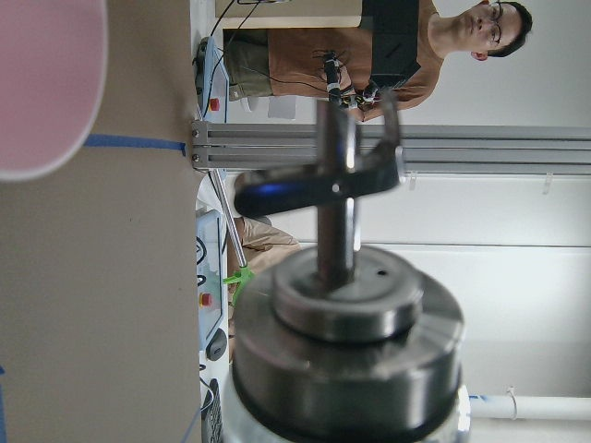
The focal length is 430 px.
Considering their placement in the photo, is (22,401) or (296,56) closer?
(22,401)

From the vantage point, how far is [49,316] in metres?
0.285

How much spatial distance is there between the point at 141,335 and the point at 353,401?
0.363 metres

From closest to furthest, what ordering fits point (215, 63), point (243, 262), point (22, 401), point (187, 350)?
point (22, 401) → point (187, 350) → point (215, 63) → point (243, 262)

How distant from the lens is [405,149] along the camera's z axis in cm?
57.0

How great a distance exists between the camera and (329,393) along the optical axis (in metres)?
0.130

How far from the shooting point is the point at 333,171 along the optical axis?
0.487ft

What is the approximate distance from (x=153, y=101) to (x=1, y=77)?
383mm

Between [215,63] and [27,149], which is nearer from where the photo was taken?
[27,149]

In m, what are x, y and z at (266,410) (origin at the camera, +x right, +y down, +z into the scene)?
(-0.010, 0.063, 0.141)

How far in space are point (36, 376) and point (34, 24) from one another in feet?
0.810

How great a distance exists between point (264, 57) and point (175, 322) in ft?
4.021

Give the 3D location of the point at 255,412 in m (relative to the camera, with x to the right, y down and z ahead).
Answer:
(-0.014, 0.065, 0.145)

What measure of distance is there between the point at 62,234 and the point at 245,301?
19.4 centimetres

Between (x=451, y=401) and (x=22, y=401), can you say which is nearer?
(x=451, y=401)

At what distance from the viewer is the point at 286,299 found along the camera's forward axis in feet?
0.489

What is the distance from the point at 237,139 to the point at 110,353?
315 millimetres

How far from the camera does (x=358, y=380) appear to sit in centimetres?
12.9

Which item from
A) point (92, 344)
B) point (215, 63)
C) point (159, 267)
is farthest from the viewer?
point (215, 63)

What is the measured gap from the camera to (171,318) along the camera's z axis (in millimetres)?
530

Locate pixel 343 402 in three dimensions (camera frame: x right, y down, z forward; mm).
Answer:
(14, 56, 130)

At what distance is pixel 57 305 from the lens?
294mm

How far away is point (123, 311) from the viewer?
395mm
